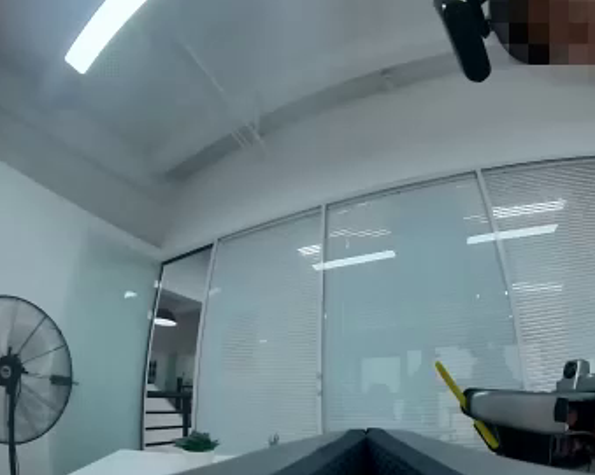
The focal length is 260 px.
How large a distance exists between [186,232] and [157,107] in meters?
1.299

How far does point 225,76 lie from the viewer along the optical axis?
91.64 inches

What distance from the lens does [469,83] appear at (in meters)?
1.955

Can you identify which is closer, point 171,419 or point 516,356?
point 516,356

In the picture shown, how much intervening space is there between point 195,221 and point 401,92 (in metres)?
2.398

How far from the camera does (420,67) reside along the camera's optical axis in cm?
207.0

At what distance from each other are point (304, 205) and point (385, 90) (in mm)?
1407

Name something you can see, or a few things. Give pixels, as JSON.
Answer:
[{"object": "knife", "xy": [451, 384]}]

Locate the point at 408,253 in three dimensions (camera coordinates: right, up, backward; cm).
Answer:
(64.7, -7.8, -148.0)

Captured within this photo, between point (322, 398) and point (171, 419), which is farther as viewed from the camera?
point (171, 419)

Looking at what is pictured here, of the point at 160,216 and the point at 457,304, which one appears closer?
the point at 457,304

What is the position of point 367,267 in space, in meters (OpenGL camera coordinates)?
(0.424, -0.176, -1.581)

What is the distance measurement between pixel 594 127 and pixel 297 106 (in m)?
2.569

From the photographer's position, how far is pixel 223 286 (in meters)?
2.209

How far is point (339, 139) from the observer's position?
2338mm

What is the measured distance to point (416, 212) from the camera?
5.196 ft

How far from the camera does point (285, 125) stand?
9.444 feet

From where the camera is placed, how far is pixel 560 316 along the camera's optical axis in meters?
0.842
